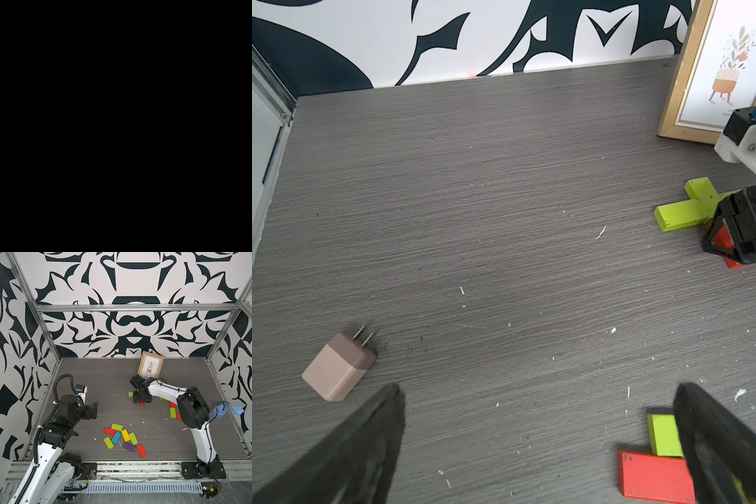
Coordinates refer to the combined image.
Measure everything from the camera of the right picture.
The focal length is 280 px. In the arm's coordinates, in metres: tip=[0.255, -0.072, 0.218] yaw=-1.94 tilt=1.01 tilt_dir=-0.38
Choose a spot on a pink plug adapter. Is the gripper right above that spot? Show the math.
Pink plug adapter: at (336, 370)
Where the gripper would land: (531, 418)
Offset right in the picture ≈ -0.185 m
Offset up in the picture ≈ 0.036 m
Picture right, in the arm's axes = (cos(yaw), sin(yaw)) = (cos(-1.94), sin(-1.94)) = (-0.361, -0.933)
Picture up, in the arm's axes = (-sin(yaw), cos(yaw)) = (0.933, -0.361)
Move = offset right * picture right + offset up * picture up = -0.185 * (-0.361, -0.933) + 0.036 * (0.933, -0.361) = (0.100, 0.160) m
Target = tip + move = (0.255, -0.072) + (0.100, 0.160) = (0.355, 0.088) m
Distance to move = sqrt(0.100^2 + 0.160^2) = 0.189 m
Lined up (within 0.02 m)? 0.189 >= 0.02, so no
